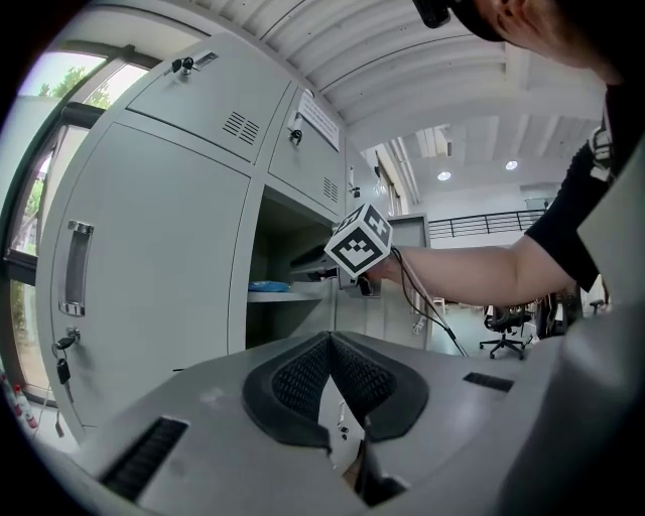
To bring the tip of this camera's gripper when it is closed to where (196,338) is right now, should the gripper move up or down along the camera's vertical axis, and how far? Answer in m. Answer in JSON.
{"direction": "down", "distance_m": 0.060}

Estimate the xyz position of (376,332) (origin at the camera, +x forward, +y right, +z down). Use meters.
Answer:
(0.338, 0.126, 0.182)

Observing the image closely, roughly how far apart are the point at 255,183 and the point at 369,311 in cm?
37.9

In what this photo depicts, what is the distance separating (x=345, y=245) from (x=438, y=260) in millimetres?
161

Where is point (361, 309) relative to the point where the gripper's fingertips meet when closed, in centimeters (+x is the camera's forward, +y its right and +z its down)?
(26.8, 8.7, 8.4)

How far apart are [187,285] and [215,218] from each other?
0.105 m

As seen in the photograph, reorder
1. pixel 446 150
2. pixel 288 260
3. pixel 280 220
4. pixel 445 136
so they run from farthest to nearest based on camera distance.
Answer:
1. pixel 446 150
2. pixel 445 136
3. pixel 288 260
4. pixel 280 220

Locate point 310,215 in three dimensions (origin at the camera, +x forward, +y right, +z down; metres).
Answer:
(0.391, -0.036, -0.111)

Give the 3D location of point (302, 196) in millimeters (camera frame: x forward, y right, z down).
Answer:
(349, -53, -148)

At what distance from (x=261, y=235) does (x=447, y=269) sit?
69.3cm

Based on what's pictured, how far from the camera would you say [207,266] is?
185 mm

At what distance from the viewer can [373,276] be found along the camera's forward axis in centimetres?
26.3

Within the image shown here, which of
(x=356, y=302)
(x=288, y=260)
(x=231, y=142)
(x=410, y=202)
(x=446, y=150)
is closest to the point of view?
(x=231, y=142)

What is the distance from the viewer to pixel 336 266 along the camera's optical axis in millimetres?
229

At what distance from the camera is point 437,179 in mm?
4916

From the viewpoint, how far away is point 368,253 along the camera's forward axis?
0.198m

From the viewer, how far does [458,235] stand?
15.265 feet

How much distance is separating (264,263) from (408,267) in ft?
2.028

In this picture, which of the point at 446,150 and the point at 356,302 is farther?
the point at 446,150

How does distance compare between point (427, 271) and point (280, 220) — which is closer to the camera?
point (427, 271)

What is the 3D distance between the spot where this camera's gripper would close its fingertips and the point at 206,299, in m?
0.189

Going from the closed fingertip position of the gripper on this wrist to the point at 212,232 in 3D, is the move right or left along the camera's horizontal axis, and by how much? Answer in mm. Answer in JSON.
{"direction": "left", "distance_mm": 174}

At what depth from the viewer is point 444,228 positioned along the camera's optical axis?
16.399 feet

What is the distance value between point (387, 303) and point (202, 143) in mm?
492

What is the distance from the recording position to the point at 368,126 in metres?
1.301

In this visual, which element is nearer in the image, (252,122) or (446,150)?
(252,122)

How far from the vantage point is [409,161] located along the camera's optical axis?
422.1 centimetres
